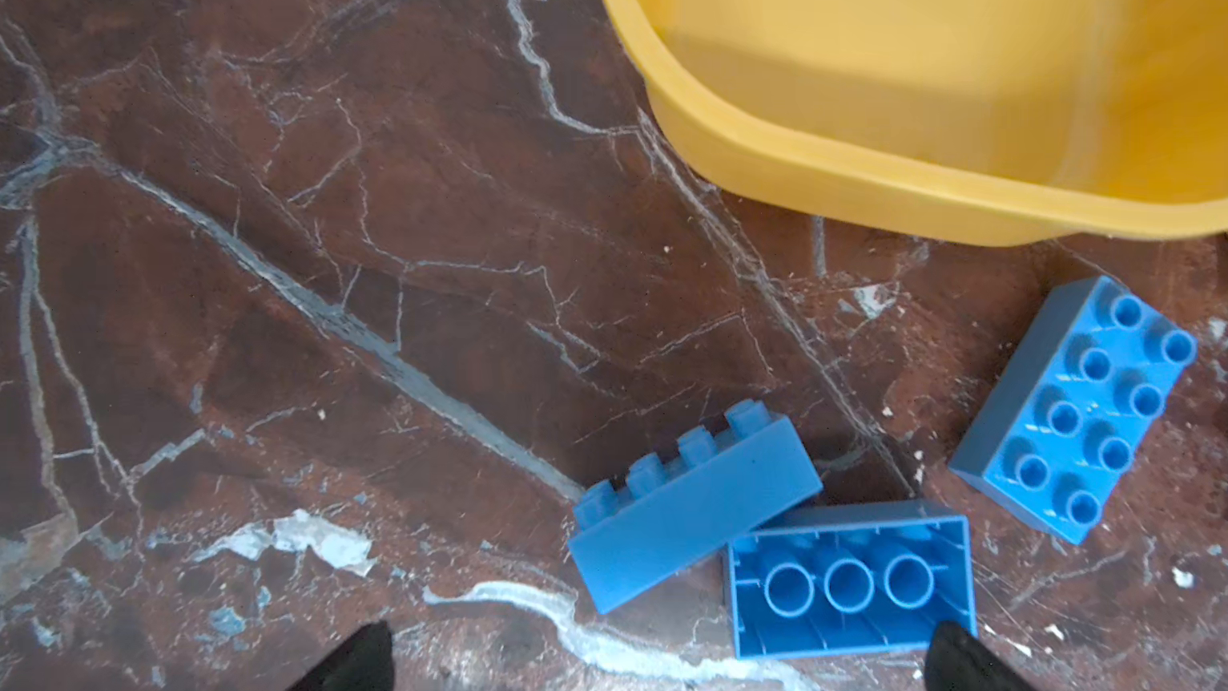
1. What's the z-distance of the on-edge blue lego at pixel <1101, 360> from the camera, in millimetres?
about 147 mm
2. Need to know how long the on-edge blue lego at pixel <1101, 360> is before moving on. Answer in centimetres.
about 6 cm
